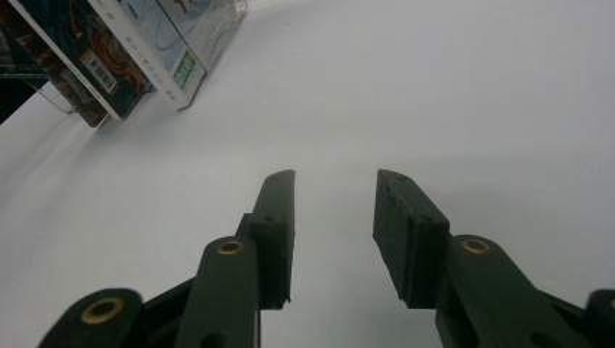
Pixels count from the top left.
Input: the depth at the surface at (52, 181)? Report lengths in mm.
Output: 305mm
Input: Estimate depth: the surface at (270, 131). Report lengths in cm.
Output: 22.8cm
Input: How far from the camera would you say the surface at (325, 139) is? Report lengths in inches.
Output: 8.0in
